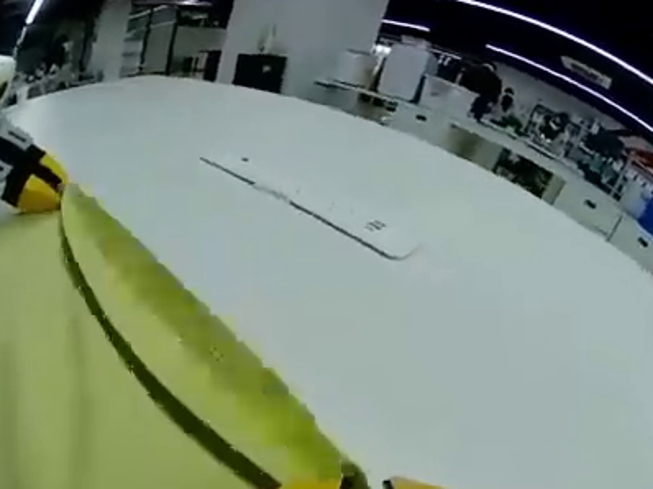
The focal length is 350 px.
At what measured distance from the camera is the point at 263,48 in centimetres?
234.6

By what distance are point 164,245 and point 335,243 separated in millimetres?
136

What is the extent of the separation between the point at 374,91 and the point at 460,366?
237.7 cm

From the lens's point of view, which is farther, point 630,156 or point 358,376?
point 630,156

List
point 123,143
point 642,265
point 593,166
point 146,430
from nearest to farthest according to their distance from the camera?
point 146,430
point 123,143
point 642,265
point 593,166

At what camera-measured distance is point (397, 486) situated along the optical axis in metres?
0.083

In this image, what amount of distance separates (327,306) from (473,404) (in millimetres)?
107

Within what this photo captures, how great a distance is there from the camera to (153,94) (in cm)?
90.1

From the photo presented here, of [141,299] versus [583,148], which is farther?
[583,148]

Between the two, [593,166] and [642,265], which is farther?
[593,166]

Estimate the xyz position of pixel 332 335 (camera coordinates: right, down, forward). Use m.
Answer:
(0.003, 0.052, 0.193)

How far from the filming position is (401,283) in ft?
0.838

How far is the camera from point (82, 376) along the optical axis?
12.8 centimetres

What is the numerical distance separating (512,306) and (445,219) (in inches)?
6.18

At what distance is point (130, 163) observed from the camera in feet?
1.233

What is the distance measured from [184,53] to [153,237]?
625.4cm

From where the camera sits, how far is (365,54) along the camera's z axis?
222.2 cm

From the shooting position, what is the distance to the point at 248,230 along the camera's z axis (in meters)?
0.278

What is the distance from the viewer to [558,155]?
429.9 cm

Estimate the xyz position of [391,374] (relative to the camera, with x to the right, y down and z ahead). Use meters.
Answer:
(0.035, 0.070, 0.175)

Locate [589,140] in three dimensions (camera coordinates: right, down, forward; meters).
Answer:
(4.080, -1.954, 4.236)

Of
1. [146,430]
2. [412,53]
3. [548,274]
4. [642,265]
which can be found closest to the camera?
[146,430]

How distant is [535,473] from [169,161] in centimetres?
46.2
